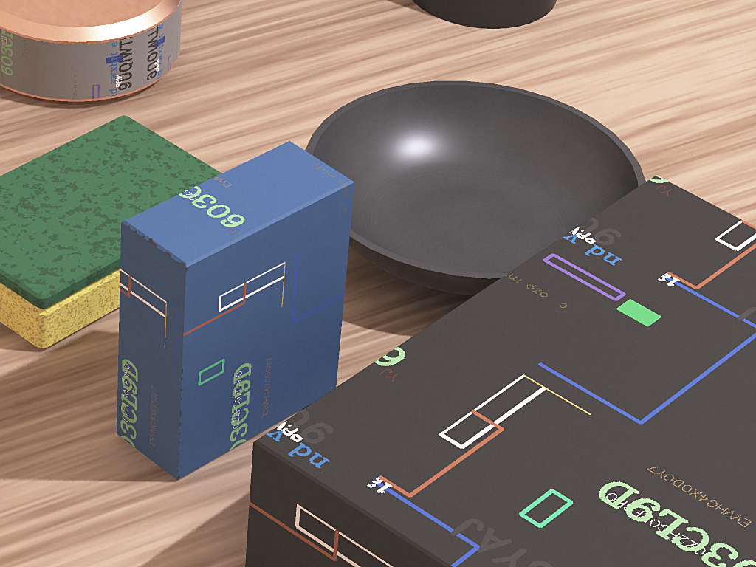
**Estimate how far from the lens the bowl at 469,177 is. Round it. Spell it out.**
ninety-six centimetres

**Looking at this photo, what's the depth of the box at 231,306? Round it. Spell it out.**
eighty centimetres

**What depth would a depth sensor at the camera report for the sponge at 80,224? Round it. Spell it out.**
eighty-nine centimetres

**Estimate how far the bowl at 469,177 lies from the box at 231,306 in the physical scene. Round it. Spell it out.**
nineteen centimetres

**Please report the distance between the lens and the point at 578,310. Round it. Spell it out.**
eighty-two centimetres

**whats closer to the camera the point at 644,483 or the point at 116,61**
the point at 644,483

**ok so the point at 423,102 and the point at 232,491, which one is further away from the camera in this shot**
the point at 423,102

